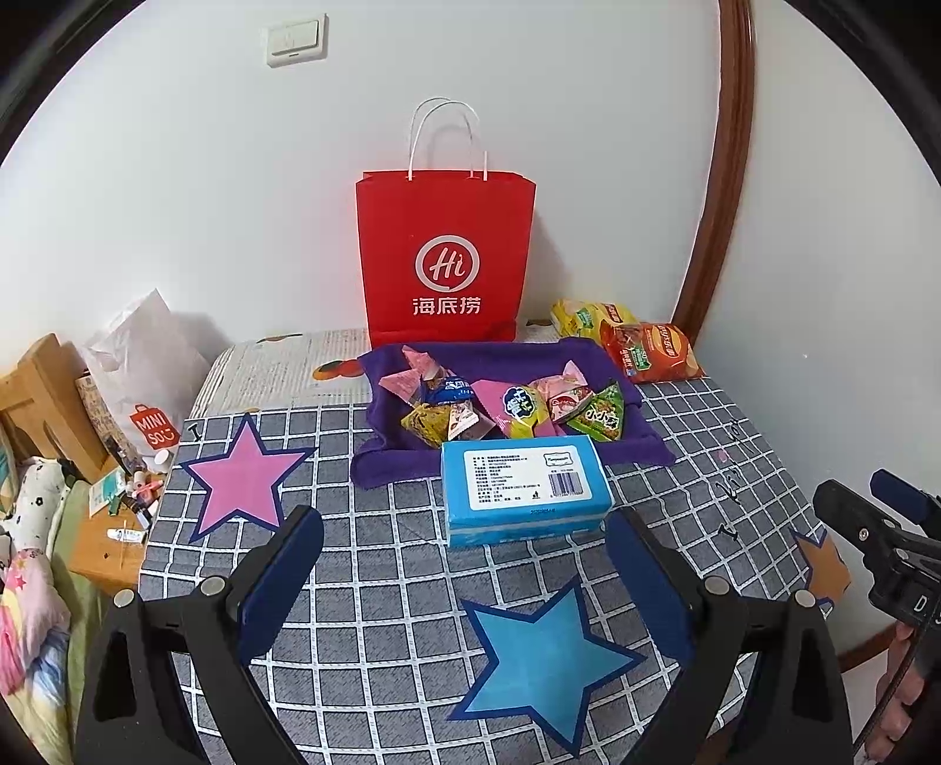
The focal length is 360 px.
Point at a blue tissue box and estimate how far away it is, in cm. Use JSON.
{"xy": [511, 489], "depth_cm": 31.5}
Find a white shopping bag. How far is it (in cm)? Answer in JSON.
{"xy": [164, 365], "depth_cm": 42.8}
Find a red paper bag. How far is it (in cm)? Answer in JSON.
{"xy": [442, 237], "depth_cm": 42.1}
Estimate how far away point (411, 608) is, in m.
0.280
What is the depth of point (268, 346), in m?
0.558
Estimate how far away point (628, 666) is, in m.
0.235
